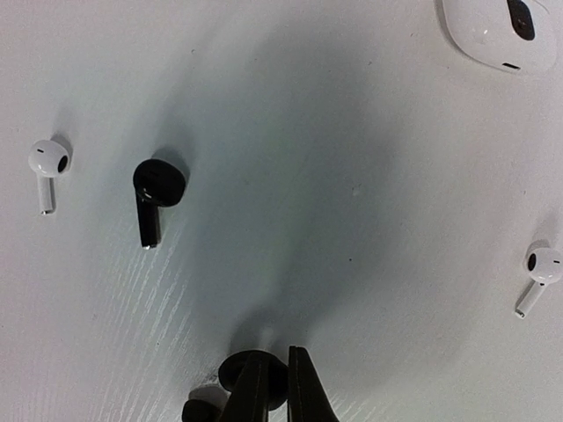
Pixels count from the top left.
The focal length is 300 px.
Give the vertical distance between the gripper's pointing direction and the white earbud at (49, 157) in the hand-mounted camera view. In m, please.
up 0.065 m

How far is the white charging case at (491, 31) from where the fingertips are (m)?
0.142 m

The white earbud at (49, 157): how far in front of the fingers, along the direction the hand points (m)?
0.037 m

which way to nudge the arm for the white earbud at (49, 157), left or right
left

